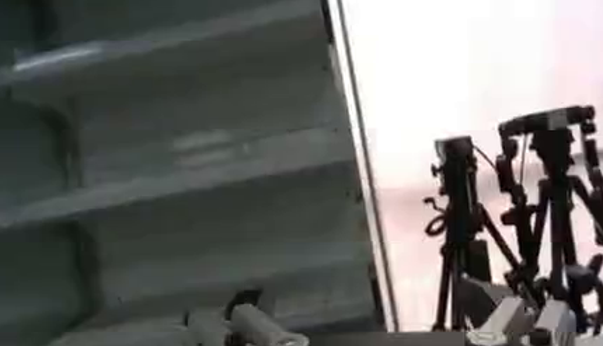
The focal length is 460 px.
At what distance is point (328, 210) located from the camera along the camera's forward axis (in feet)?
4.55

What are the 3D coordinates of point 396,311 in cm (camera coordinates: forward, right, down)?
(149.3, 31.9, 46.6)

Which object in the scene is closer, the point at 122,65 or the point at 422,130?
the point at 122,65

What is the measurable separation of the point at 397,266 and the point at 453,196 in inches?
17.63

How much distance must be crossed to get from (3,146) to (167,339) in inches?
26.91

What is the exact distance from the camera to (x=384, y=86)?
1597mm

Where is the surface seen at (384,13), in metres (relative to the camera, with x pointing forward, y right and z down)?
(1.595, 0.294, -0.557)

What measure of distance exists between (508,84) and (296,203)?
867 millimetres

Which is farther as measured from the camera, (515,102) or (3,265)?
(515,102)

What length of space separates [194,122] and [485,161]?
3.187 feet

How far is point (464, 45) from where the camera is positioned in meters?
1.57

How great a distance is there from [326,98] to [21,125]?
33.89 inches

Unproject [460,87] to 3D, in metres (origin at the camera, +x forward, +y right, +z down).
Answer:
(1.572, 0.563, -0.302)

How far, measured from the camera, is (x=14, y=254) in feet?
4.13

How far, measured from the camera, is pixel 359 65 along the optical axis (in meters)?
1.61

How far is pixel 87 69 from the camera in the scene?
4.117 feet

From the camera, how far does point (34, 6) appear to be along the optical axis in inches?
61.02

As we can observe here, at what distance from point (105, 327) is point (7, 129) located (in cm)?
59.1

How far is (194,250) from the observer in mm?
1460

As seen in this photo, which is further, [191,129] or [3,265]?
[191,129]

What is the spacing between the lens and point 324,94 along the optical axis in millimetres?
1422
